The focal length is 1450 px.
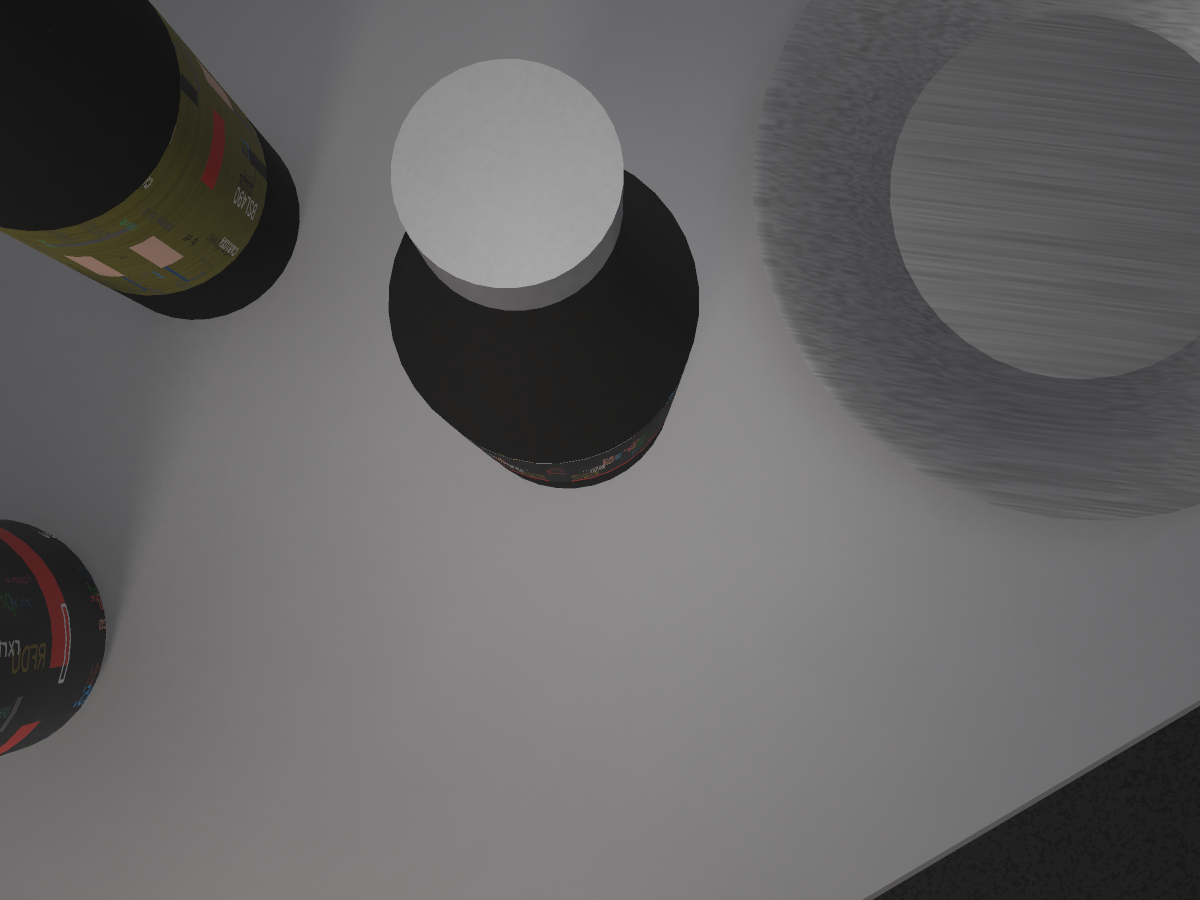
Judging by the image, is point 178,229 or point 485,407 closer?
point 485,407

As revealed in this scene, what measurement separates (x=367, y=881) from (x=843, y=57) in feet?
0.881

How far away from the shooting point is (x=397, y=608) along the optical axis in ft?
1.351

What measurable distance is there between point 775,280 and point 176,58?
6.78 inches

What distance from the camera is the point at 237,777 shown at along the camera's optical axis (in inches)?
16.10

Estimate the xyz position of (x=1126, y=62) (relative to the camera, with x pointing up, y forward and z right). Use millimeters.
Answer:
(112, 417, 152)

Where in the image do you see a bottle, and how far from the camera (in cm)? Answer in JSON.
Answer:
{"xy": [536, 275], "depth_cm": 18.4}

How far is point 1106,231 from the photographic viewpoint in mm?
413

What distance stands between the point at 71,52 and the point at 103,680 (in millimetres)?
207

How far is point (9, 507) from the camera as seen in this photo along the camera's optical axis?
0.415 metres

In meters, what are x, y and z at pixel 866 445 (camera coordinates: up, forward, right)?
(0.001, 0.414, 0.076)

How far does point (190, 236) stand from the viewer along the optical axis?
0.345m

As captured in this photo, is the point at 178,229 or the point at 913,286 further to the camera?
the point at 913,286

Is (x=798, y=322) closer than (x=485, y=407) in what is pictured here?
No

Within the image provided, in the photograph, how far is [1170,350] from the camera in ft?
1.347

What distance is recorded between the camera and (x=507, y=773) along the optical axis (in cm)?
40.8

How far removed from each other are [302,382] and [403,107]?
0.086 m

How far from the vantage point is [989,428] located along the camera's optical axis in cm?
40.2
